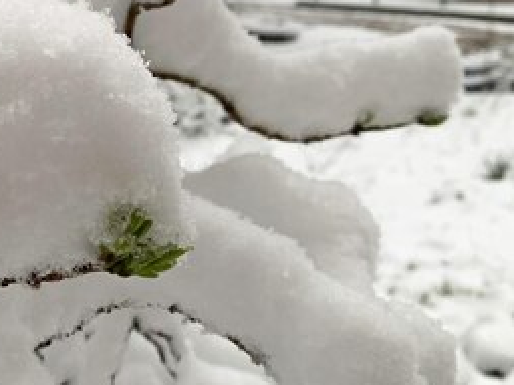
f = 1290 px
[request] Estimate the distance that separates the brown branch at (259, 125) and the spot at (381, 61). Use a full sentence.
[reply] Measured point to point, the brown branch at (259, 125) and the spot at (381, 61) are 6.7 cm apart.
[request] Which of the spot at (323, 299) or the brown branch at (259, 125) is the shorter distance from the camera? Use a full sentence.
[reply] Looking at the spot at (323, 299) and the brown branch at (259, 125), the camera sits closer to the spot at (323, 299).
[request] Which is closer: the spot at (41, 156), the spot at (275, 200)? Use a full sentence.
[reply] Measured from the camera, the closer of the spot at (41, 156) and the spot at (275, 200) is the spot at (41, 156).
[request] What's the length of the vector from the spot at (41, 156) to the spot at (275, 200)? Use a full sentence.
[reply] The straight-line distance between the spot at (41, 156) and the spot at (275, 200) is 25.2 cm.
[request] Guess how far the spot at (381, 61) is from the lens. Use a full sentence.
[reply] The camera's distance to the spot at (381, 61) comes out to 58.5 cm.
